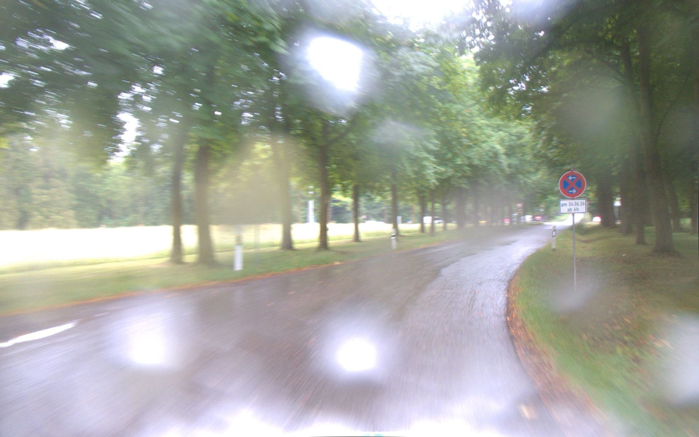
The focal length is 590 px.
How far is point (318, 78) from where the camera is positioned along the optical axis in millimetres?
16313

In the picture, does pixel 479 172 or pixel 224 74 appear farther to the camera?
pixel 479 172

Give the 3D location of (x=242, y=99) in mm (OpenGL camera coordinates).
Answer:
(-6136, 5985, -31981)

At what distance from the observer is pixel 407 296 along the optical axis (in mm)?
10728

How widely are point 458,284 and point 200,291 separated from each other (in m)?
5.48

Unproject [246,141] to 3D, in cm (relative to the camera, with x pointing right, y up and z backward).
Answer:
(-585, 376, -3158)

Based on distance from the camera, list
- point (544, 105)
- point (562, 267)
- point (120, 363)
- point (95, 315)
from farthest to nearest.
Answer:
point (544, 105)
point (562, 267)
point (95, 315)
point (120, 363)

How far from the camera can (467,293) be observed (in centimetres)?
1159

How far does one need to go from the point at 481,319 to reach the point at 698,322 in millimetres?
3278

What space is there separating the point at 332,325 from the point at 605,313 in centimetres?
582

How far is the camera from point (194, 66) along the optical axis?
526 inches

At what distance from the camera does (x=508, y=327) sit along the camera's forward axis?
27.0ft

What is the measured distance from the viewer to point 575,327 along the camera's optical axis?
30.3 feet

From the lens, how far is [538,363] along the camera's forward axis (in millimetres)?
6487

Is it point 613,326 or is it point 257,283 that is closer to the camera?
point 613,326

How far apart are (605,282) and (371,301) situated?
26.1ft

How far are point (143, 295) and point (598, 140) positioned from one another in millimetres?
27128

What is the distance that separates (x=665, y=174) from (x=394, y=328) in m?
17.3

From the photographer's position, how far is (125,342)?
6740 millimetres

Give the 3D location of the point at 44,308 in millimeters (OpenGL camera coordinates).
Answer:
(-5009, -1434, -9470)

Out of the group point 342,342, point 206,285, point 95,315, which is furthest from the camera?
point 206,285

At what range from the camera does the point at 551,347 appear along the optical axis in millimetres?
6937

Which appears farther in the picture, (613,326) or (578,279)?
(578,279)
